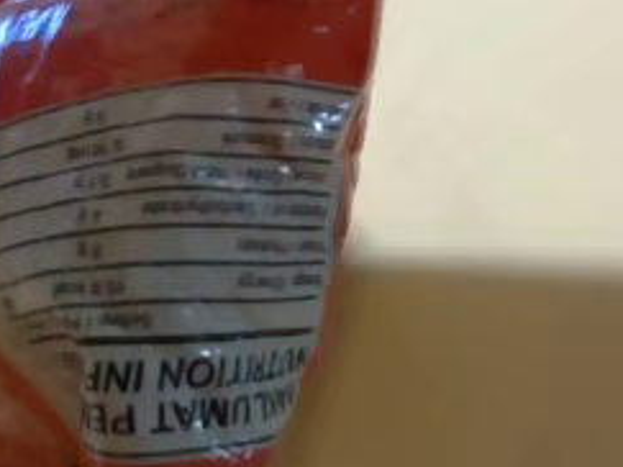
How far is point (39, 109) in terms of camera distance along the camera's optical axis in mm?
74

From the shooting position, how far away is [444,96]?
1.839 ft

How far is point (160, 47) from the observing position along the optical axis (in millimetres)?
70

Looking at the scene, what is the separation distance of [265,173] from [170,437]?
23mm

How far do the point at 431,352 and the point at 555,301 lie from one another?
0.319 ft

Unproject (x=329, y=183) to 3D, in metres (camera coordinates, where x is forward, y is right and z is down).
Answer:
(0.073, 0.001, -0.004)

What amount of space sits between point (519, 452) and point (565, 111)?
24.5cm

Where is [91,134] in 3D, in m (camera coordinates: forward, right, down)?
(0.071, -0.019, -0.009)

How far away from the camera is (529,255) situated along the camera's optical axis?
0.674 m

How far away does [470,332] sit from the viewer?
0.684 metres

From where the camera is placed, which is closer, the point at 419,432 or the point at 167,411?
the point at 167,411

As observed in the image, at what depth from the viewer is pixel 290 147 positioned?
0.071 metres

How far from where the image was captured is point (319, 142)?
0.072 metres

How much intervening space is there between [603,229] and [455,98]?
0.153 meters

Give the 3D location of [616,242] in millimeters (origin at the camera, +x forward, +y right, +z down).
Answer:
(636, 206, 6)

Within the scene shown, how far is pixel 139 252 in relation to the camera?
6.9 cm

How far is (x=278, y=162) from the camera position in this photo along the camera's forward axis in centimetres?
7.1

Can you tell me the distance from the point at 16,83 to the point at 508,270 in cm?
64.2

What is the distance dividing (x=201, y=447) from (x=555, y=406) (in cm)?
60.3

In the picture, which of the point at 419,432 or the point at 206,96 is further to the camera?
the point at 419,432
